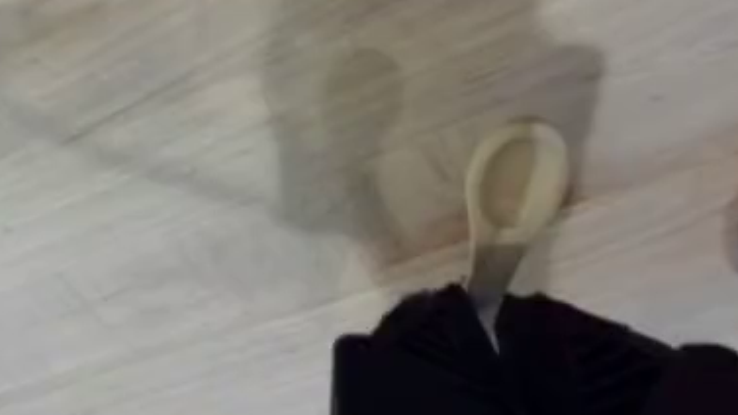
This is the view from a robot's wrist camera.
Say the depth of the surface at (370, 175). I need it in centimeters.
Approximately 26cm.
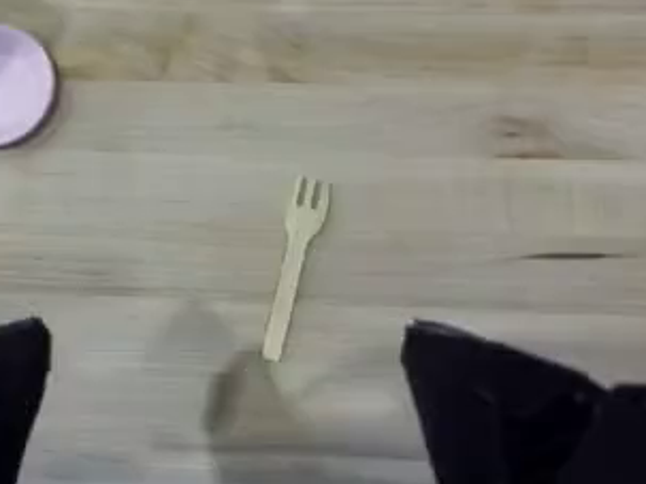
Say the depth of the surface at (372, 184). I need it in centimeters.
Approximately 48cm.
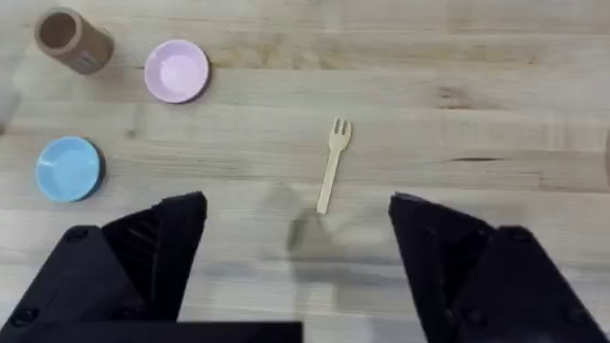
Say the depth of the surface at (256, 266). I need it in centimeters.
Approximately 46cm.
